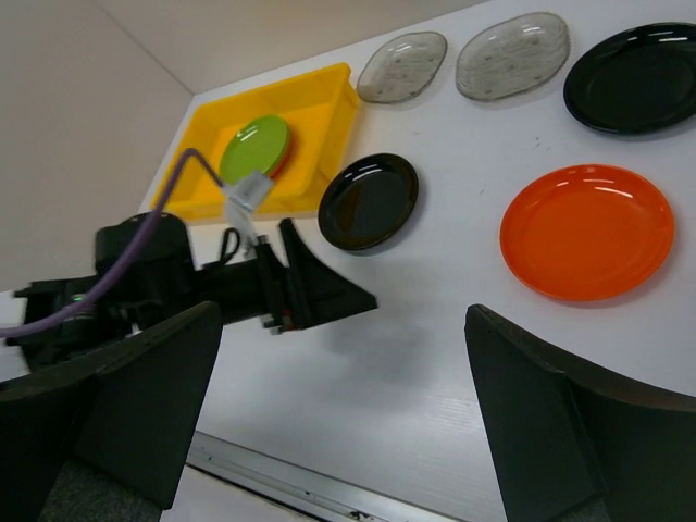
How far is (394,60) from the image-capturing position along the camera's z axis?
27.41 inches

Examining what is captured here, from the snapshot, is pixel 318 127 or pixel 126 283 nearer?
pixel 126 283

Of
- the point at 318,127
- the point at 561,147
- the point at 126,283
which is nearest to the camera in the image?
the point at 126,283

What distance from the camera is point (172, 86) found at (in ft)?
3.249

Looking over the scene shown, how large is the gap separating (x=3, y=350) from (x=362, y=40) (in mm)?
711

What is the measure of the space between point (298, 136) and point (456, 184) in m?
0.326

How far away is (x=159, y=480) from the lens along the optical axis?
0.105 metres

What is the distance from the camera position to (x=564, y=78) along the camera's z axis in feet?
1.695

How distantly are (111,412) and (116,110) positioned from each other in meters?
0.976

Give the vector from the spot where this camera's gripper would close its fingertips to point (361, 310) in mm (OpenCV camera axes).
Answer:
(10, 31, 258)

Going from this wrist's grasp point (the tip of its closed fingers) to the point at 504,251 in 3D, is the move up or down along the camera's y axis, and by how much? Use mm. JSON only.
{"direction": "up", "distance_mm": 26}

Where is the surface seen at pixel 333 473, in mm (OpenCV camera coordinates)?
(-25, 226, 444)

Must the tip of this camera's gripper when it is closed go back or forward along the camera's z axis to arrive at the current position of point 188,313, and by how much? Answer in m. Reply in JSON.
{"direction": "back", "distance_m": 0.021}

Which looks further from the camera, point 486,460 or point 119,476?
point 486,460

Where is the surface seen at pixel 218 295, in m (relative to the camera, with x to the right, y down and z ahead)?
(-0.119, 0.032, 0.365)

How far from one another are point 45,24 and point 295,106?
0.486 metres

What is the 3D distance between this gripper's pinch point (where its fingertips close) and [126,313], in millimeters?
261

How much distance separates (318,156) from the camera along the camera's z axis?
59.4 centimetres

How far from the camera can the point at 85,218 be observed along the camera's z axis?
82.7 cm

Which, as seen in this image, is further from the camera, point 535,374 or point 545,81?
point 545,81

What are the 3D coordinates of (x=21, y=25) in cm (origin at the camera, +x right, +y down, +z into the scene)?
(-59.1, -40.8, 74.3)

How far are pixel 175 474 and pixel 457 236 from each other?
42.3 cm

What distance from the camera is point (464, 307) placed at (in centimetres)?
45.3

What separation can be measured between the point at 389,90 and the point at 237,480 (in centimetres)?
58.2

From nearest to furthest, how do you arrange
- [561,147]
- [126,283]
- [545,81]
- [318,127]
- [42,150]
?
[126,283], [561,147], [545,81], [318,127], [42,150]

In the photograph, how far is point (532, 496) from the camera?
92mm

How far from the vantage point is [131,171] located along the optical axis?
90.7cm
